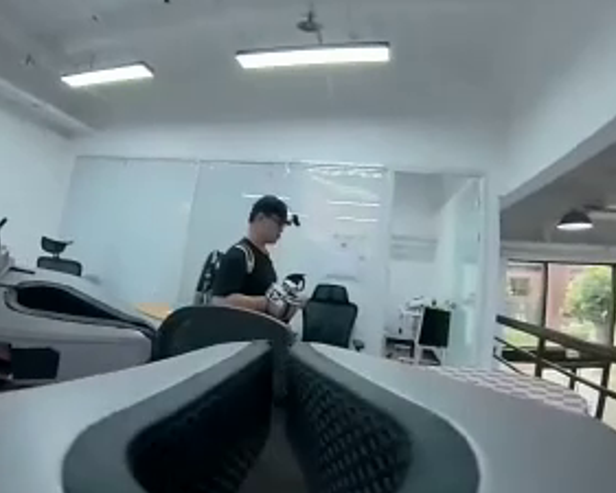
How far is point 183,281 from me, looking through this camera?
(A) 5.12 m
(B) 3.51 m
B

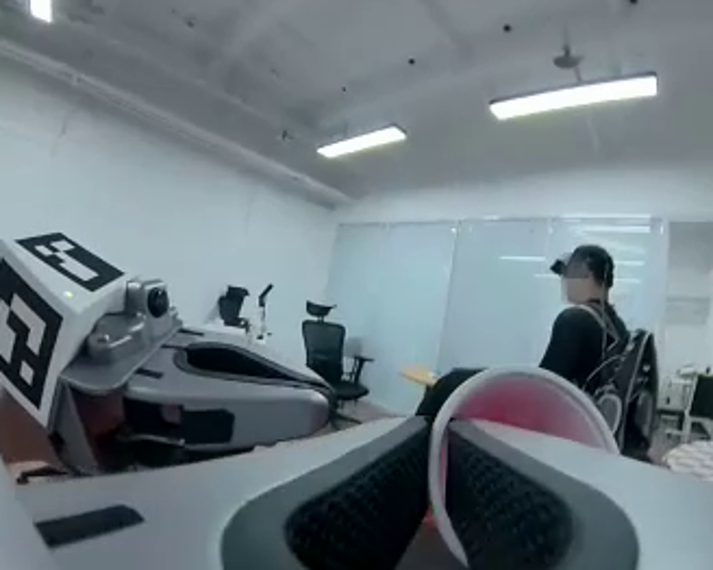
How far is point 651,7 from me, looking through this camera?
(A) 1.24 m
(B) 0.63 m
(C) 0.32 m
A

